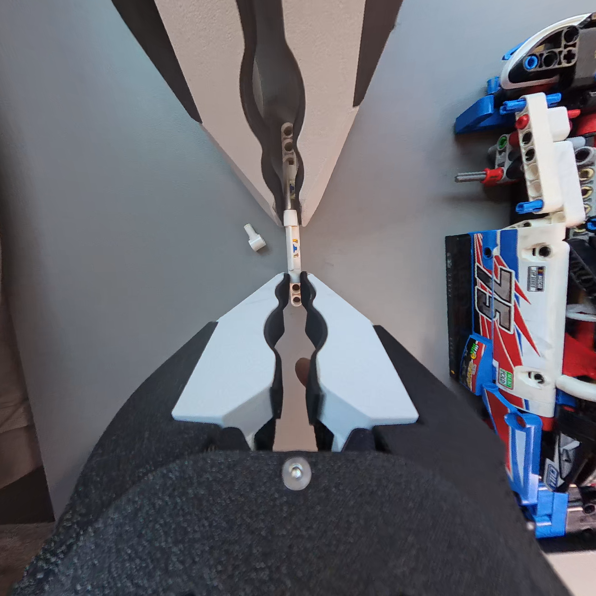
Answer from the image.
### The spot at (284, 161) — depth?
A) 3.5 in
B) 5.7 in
B)

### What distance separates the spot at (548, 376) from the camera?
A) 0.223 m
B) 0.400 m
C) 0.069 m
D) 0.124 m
D)

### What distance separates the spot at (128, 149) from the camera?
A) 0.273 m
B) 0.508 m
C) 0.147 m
C)

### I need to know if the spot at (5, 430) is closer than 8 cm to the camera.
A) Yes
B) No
B)

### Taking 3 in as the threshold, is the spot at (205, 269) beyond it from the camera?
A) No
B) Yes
B)

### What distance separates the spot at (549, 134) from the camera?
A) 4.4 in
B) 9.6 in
A)

